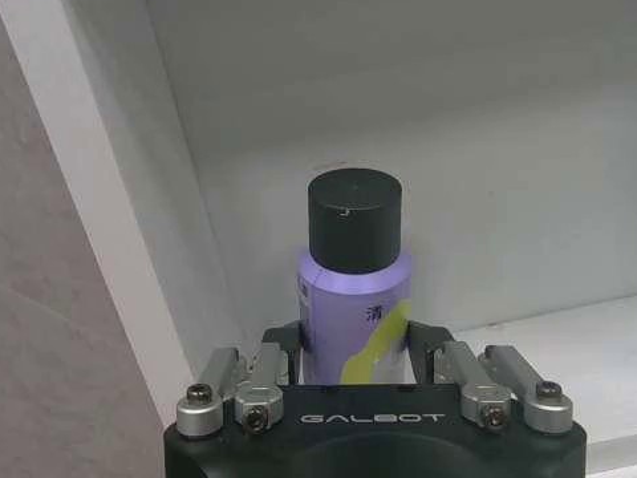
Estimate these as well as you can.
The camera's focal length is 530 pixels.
The actual distance between the lilac bottle seen at 356,294 and the spot at pixel 97,28 is close to 12.1 cm.
The lilac bottle seen at 356,294 appears at a camera distance of 18.6 cm.
The distance separating the spot at pixel 284,82 and the spot at pixel 251,231 is roughly 7.7 cm.
The spot at pixel 251,231 is at a depth of 27.0 cm.
From the look of it, the spot at pixel 173,372 is 18.6 cm from the camera.
In the depth comparison of the spot at pixel 97,28 and the spot at pixel 205,191, the closer one is the spot at pixel 97,28.
The z-distance from the camera to the spot at pixel 284,82 is 24.3 cm.
The vector from the spot at pixel 205,191 to the spot at pixel 64,327 has a length of 11.7 cm.
